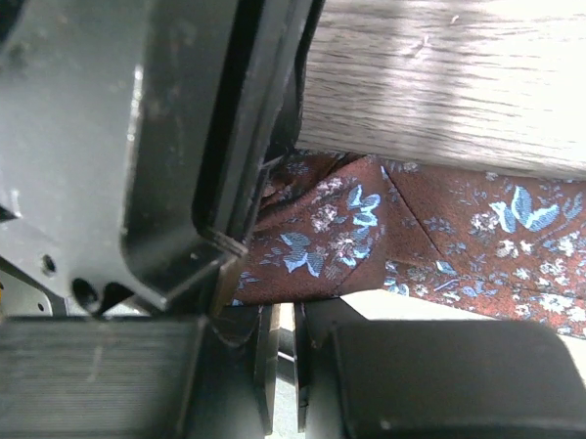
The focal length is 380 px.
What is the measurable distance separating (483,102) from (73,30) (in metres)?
0.104

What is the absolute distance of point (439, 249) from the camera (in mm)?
114

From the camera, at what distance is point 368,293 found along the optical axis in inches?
5.65

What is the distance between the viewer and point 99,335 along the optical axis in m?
0.034

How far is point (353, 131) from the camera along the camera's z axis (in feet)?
0.408

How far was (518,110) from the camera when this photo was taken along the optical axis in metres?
0.103

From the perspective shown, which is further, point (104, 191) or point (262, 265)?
point (262, 265)

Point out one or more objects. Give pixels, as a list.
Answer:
- tie (369, 230)

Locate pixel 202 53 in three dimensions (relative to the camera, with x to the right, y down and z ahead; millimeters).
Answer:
(-9, -16, 36)

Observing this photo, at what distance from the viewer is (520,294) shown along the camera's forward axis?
11.1 centimetres

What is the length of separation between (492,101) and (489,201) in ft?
0.091

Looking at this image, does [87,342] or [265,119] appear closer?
[87,342]

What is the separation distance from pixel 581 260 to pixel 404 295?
5.4 centimetres

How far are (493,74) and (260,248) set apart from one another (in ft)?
0.257

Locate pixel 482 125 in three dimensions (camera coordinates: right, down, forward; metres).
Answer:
(0.054, -0.027, 0.108)

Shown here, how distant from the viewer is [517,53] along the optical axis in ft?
0.322

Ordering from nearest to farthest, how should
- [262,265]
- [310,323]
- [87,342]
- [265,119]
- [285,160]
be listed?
1. [87,342]
2. [265,119]
3. [310,323]
4. [262,265]
5. [285,160]

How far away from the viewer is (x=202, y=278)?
49mm
